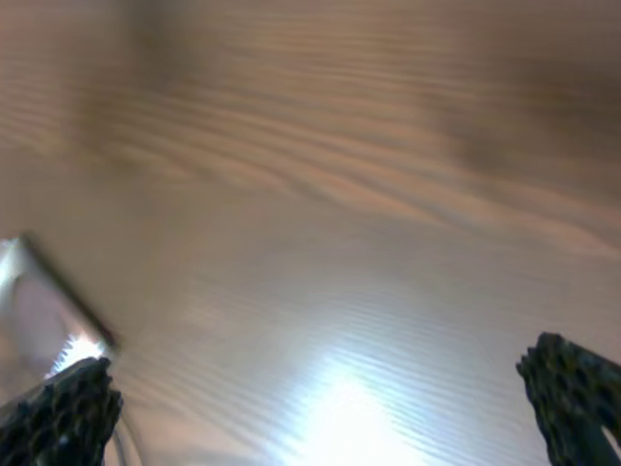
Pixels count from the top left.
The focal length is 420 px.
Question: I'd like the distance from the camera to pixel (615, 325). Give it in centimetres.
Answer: 21.9 centimetres, roughly.

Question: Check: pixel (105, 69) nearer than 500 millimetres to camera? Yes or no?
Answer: yes

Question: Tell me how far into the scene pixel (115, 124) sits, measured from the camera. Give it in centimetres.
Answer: Maybe 35.7 centimetres.

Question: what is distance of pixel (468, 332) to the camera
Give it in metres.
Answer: About 0.244 metres.

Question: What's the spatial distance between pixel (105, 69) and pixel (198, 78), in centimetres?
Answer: About 10.4 centimetres, straight-line.

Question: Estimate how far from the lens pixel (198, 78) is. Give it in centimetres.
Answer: 32.7 centimetres from the camera.

